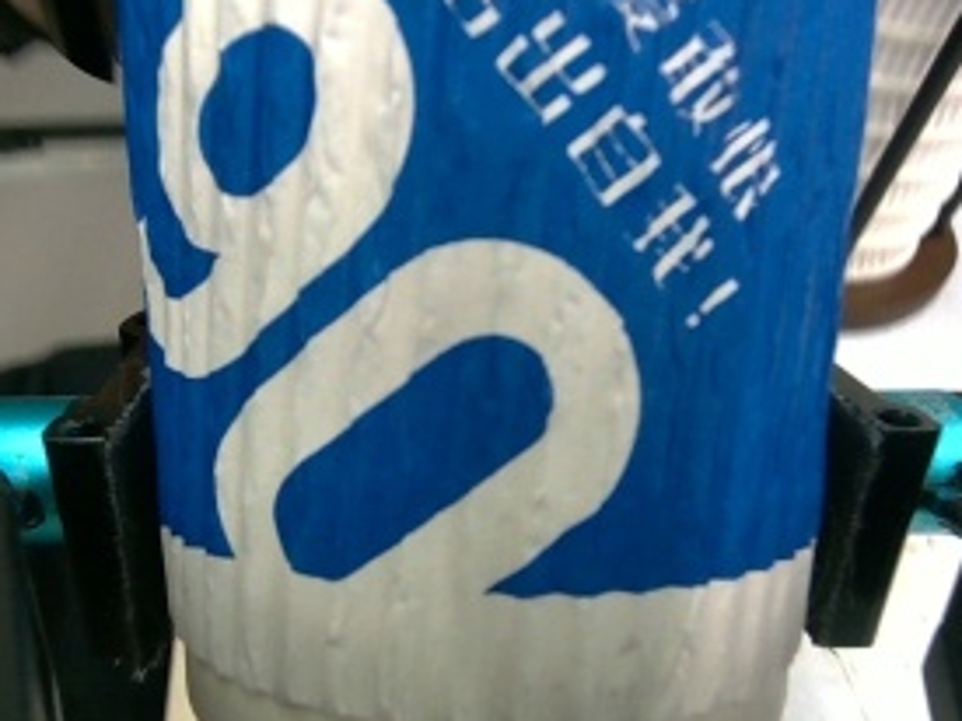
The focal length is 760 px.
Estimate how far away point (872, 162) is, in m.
0.23
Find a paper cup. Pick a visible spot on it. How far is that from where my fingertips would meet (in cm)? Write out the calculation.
Where the fingertips would meet: pixel (456, 431), depth: about 11.2 cm
Paper cup: pixel (494, 173), depth: about 5.9 cm
Forward = object depth - fingertip depth = 5.9 - 11.2 = -5.3 cm
Right of the fingertips: about -0.1 cm
Down from the fingertips: about -2.3 cm
Straight-line distance = sqrt(forward^2 + right^2 + down^2) = sqrt((-5.3)^2 + (-0.1)^2 + (-2.3)^2) = 5.8 cm
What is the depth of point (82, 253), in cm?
128.3
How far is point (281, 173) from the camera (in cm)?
6.2
